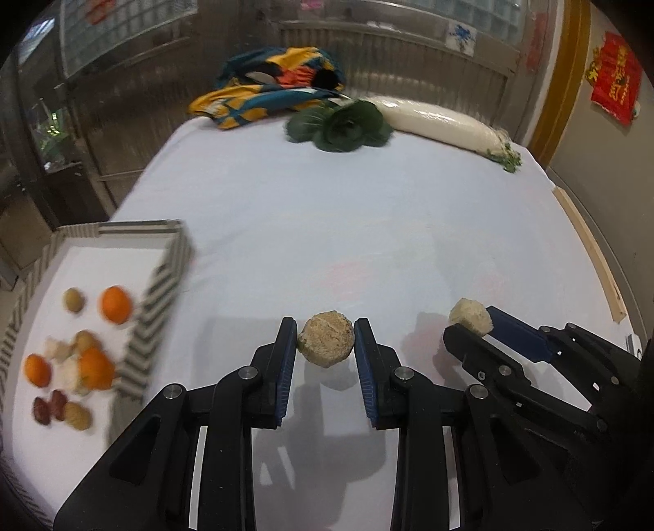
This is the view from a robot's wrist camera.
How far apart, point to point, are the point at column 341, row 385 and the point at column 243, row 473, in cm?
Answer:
11.9 cm
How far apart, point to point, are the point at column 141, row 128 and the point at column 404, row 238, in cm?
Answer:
88.6 cm
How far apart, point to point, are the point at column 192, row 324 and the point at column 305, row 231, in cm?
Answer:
13.1 cm
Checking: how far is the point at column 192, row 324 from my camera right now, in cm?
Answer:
17.1 cm
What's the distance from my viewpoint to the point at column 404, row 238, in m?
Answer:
0.237 m
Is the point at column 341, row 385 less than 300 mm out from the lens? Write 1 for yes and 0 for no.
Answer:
1
